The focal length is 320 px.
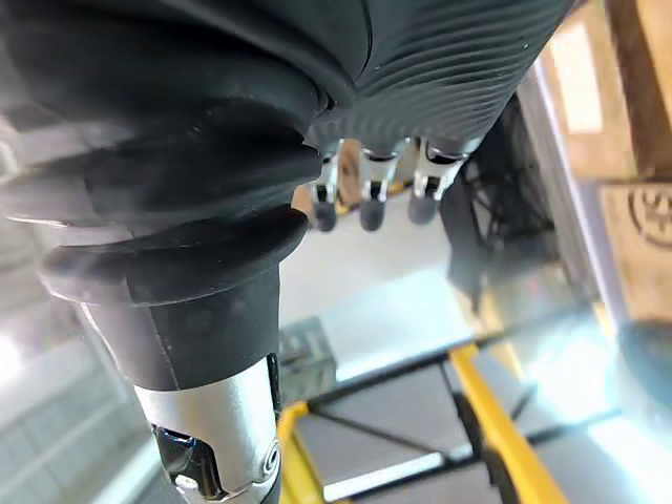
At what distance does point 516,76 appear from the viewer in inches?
3.08

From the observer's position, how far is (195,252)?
0.061 metres

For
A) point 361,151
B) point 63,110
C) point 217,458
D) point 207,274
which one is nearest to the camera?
point 63,110

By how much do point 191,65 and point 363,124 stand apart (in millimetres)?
62

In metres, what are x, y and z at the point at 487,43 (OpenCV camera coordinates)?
(0.034, -0.047, 0.067)

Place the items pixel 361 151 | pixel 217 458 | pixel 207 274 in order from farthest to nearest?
pixel 361 151 → pixel 217 458 → pixel 207 274

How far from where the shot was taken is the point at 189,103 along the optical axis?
4.7cm

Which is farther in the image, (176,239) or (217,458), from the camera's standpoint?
(217,458)

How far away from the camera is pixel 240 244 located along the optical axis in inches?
2.56

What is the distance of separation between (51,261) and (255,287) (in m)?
0.039

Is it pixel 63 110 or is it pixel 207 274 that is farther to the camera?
pixel 207 274

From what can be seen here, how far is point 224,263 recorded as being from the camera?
0.062 m

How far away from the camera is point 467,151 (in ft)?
0.449

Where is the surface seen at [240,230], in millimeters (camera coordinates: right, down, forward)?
(-18, -7, 66)

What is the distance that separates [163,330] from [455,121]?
9.6 centimetres

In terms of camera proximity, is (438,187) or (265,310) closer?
(265,310)

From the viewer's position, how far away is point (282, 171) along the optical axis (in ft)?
0.207

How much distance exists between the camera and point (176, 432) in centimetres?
8.2

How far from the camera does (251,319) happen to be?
0.078m

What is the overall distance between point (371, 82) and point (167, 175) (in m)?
0.051

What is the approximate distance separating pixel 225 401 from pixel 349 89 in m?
0.081

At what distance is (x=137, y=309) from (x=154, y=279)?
0.012m

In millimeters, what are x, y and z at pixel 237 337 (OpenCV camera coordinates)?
(-22, 18, 77)
